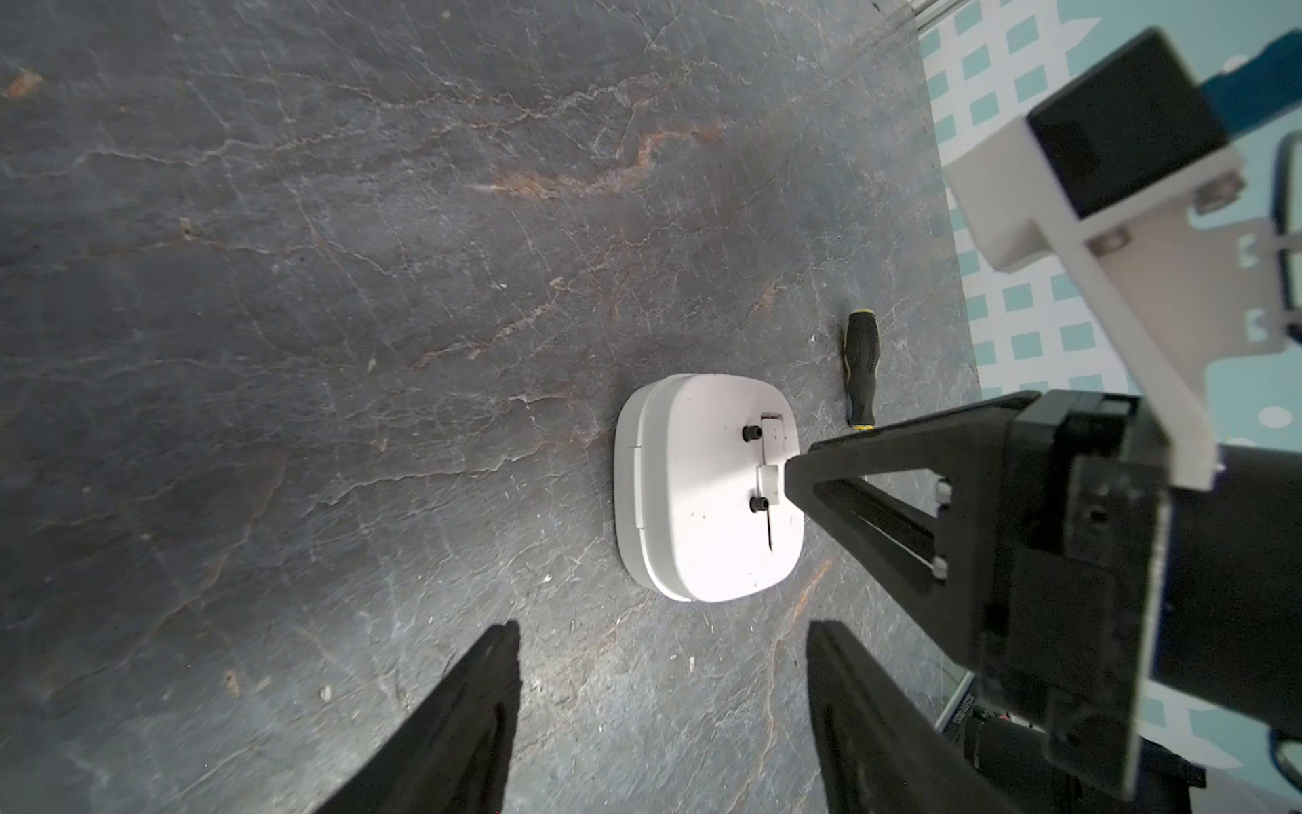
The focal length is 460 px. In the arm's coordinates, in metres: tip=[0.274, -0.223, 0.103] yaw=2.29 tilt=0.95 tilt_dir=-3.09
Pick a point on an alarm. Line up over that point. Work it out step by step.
Alarm: pixel (689, 508)
Going straight down, the gripper lands at: (492, 593)
Error right in the image ≈ 0.063 m
Error up in the image ≈ 0.028 m
Image right, in the arm's axes = (cos(yaw), sin(yaw)) = (cos(2.29), sin(2.29)) = (-0.659, 0.752)
Image up, in the arm's axes = (-sin(yaw), cos(yaw)) = (-0.752, -0.659)
Move = error right × image right + error up × image up = 0.063 × (-0.659, 0.752) + 0.028 × (-0.752, -0.659) = (-0.063, 0.029) m
New position = tip + move = (0.274, -0.223) + (-0.063, 0.029) = (0.211, -0.194) m
Length of the move = √((-0.063)² + 0.029²) = 0.069 m
Lined up before the move (within 0.02 m)? 0.069 ≥ 0.02, so no
